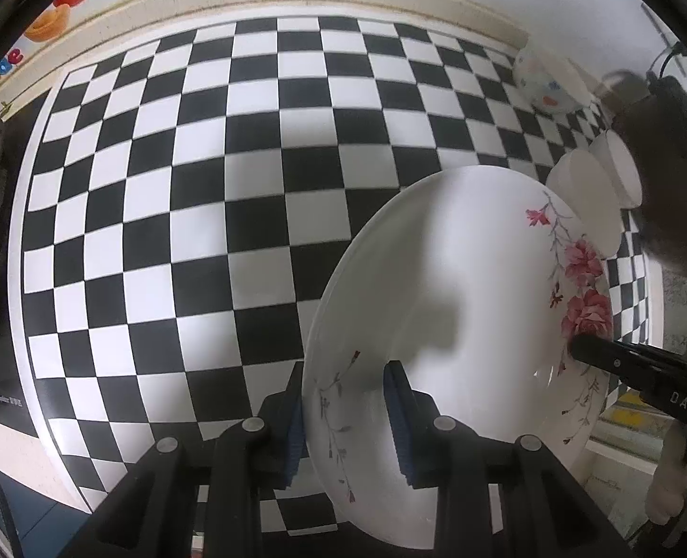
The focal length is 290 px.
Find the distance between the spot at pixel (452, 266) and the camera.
141 millimeters.

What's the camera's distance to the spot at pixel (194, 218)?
163 millimeters.

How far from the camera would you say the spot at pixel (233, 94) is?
173 millimeters.

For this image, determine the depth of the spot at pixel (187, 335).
157 millimeters.

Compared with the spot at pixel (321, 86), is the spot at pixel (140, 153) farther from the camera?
No.

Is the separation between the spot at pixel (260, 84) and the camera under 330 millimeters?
Yes.

